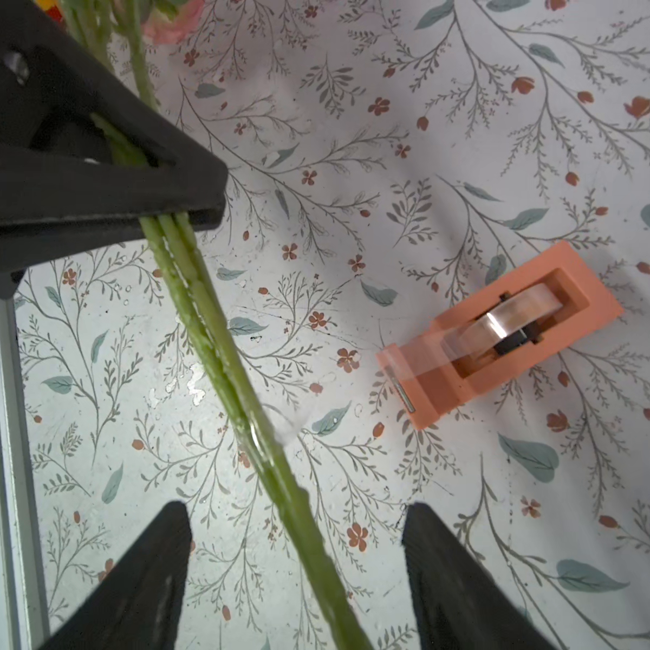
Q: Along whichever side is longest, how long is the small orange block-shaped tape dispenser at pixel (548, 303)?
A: 11.2 cm
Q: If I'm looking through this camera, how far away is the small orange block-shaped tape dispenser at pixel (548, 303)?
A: 17.2 cm
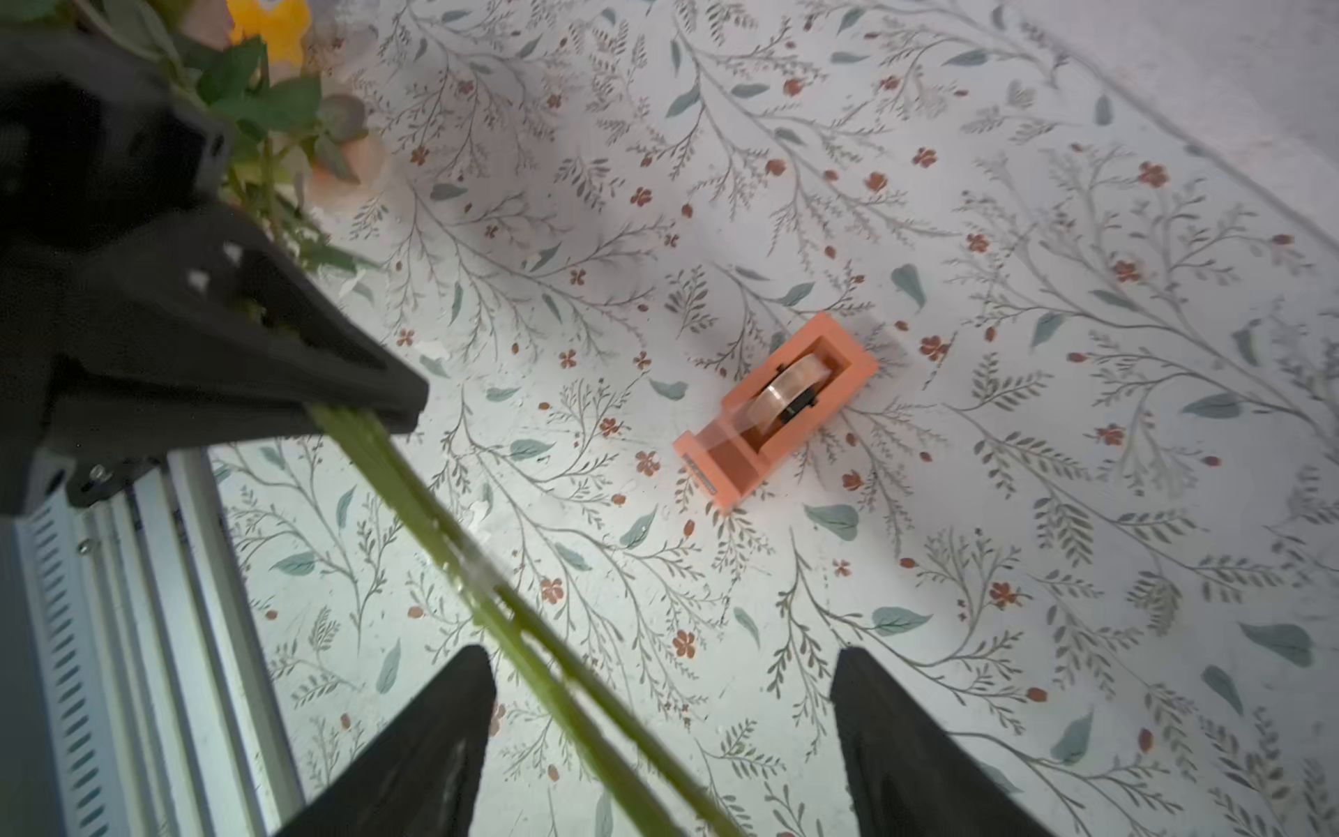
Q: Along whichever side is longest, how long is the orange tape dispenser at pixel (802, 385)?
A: 11.3 cm
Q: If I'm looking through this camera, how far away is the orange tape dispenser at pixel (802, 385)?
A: 24.1 cm
